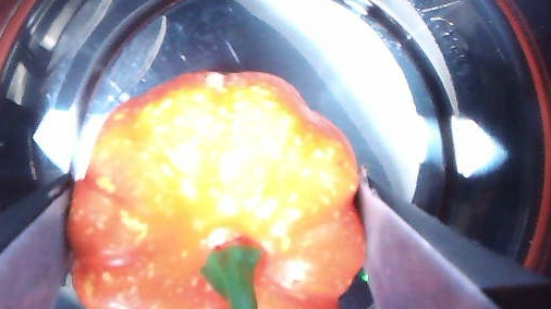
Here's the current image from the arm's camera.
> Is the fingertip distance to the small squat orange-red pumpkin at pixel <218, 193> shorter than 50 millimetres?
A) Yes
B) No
A
